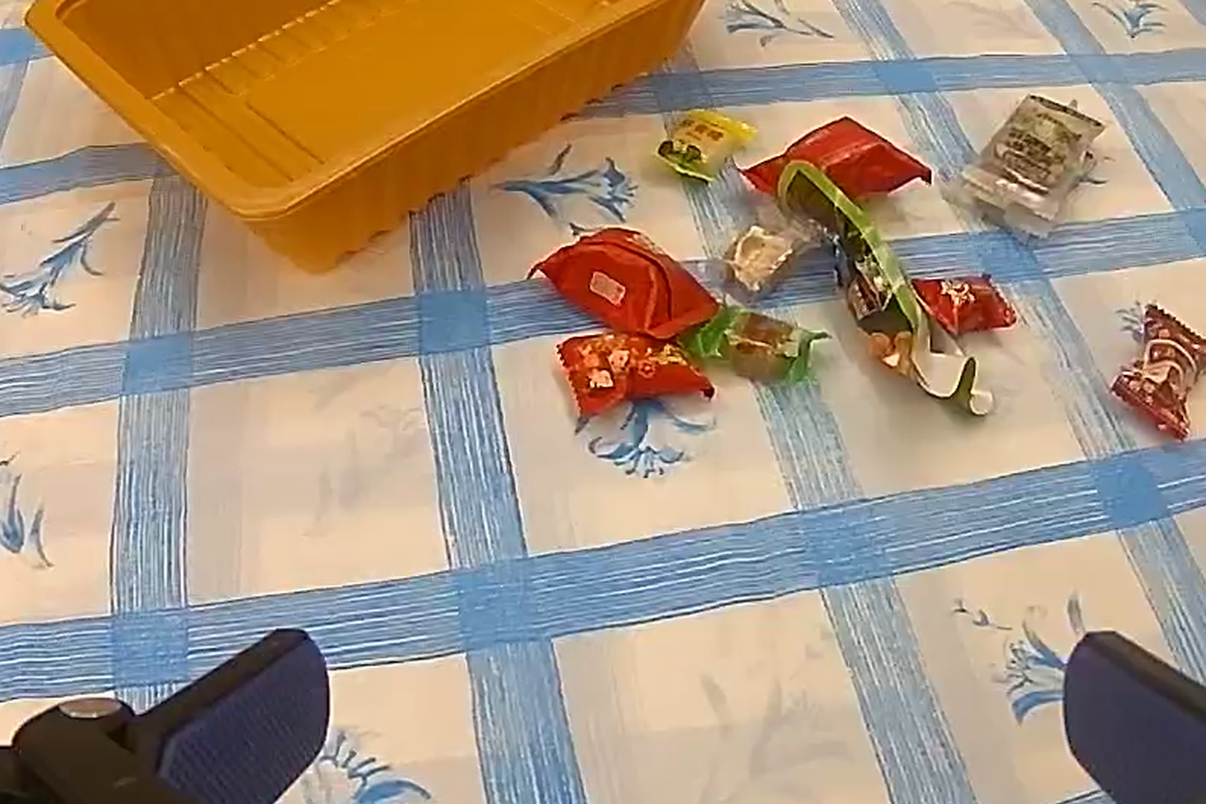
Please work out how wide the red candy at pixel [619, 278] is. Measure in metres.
0.033 m
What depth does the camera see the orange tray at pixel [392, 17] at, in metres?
0.527 m
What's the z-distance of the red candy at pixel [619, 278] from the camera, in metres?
0.399 m
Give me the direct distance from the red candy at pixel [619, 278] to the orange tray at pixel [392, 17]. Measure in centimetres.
22.6 cm
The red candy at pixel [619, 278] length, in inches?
2.0 in
